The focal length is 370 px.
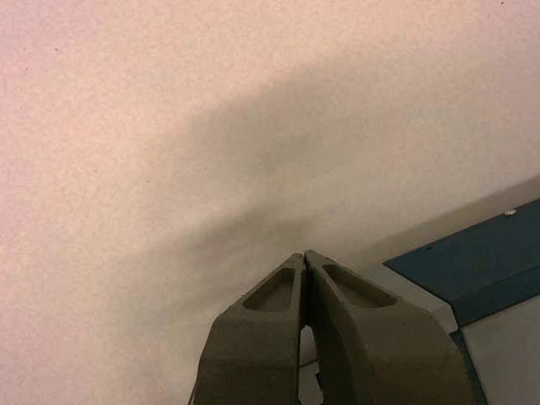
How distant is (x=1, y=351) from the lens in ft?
0.696

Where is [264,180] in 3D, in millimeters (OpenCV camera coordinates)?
(-3, -12, 211)

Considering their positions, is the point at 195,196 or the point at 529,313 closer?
the point at 529,313

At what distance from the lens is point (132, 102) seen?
20.9 centimetres

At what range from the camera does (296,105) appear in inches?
8.28

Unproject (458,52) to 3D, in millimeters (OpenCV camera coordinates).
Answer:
(111, -88, 211)

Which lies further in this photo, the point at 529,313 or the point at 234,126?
the point at 234,126

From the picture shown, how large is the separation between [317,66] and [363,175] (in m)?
0.068

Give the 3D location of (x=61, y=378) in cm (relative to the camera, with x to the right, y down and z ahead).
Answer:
(-12.1, 10.2, 21.2)

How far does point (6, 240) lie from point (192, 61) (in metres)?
0.148

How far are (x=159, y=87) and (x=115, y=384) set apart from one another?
17.4 cm

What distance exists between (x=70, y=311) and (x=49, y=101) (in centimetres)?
12.1

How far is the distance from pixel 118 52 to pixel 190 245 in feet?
0.385

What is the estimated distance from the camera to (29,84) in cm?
20.8

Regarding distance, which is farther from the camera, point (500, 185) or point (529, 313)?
point (500, 185)

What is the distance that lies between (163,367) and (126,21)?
20.0cm

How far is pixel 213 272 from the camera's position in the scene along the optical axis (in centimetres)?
21.2

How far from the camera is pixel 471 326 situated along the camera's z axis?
0.430ft

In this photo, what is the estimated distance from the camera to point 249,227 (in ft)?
0.694

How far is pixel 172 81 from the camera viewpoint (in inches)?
8.24

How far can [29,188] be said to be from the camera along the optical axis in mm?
210
